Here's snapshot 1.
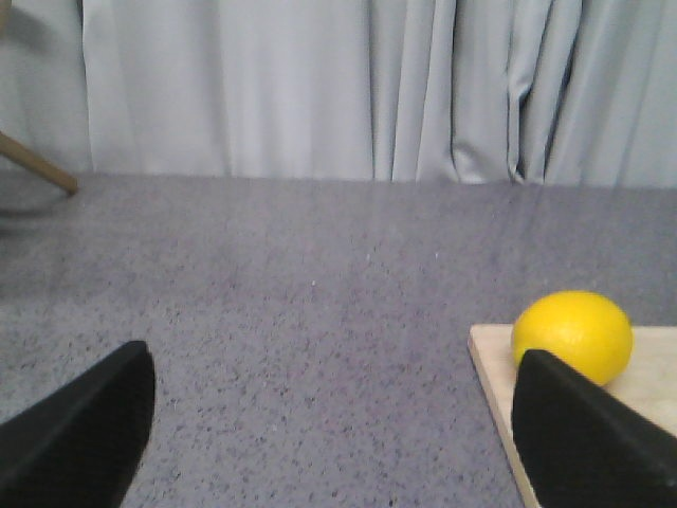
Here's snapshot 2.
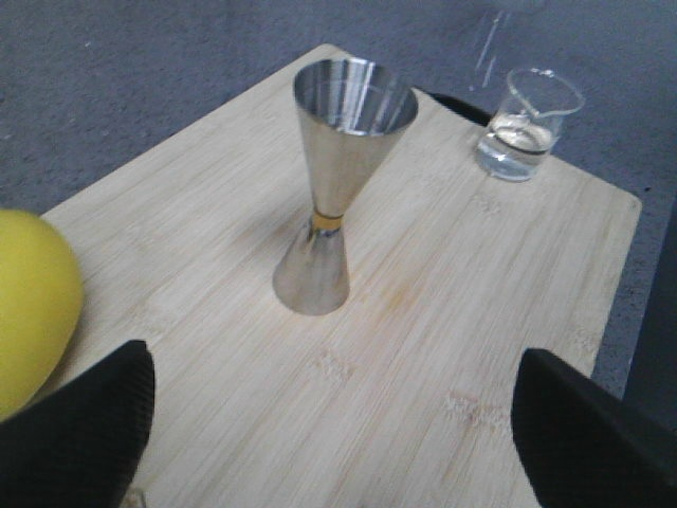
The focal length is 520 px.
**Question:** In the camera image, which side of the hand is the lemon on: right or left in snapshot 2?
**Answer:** Left

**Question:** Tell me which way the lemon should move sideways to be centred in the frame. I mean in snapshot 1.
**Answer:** Left

